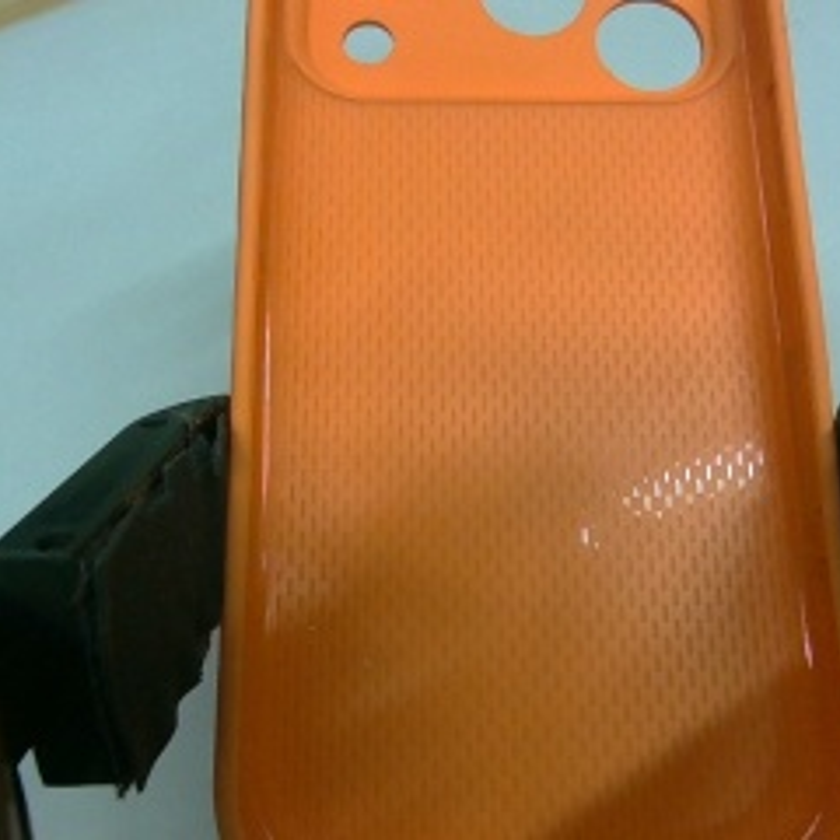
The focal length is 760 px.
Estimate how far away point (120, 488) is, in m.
0.07
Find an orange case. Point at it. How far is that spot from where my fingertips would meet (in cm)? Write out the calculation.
Where the fingertips would meet: at (523, 471), depth ≈ 11.4 cm
Orange case: at (537, 645), depth ≈ 8.5 cm
Forward = object depth − fingertip depth = 8.5 − 11.4 = -2.9 cm
Right of the fingertips ≈ -0.1 cm
Down from the fingertips ≈ 1.8 cm
Distance = √(forward² + right² + down²) = √((-2.9)² + (-0.1)² + 1.8²) = 3.4 cm
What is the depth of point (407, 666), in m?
0.09
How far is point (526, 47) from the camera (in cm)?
10.2
